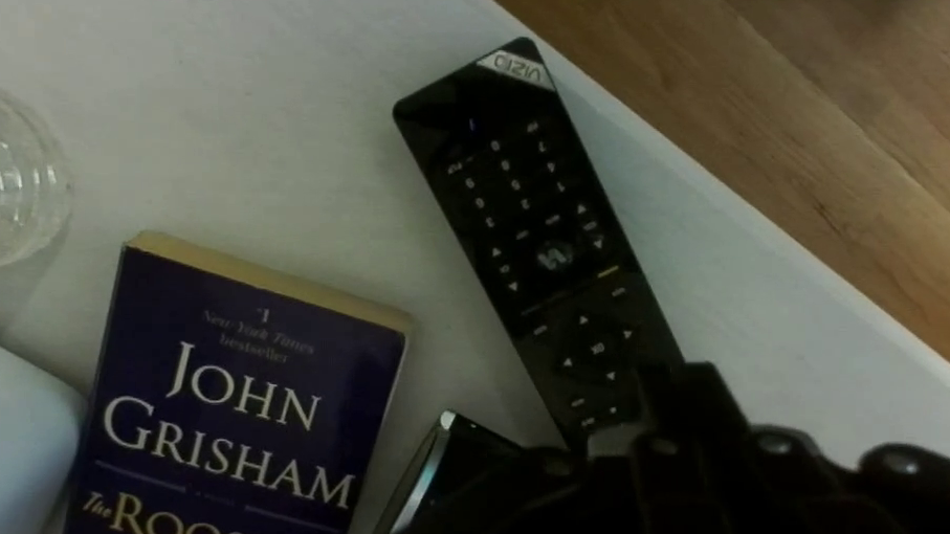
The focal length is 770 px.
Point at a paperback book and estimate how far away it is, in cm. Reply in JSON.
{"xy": [224, 440], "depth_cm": 28.6}
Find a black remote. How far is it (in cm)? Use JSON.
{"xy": [544, 242], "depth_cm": 27.3}
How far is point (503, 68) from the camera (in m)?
0.259
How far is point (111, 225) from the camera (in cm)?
29.5
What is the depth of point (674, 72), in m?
0.915
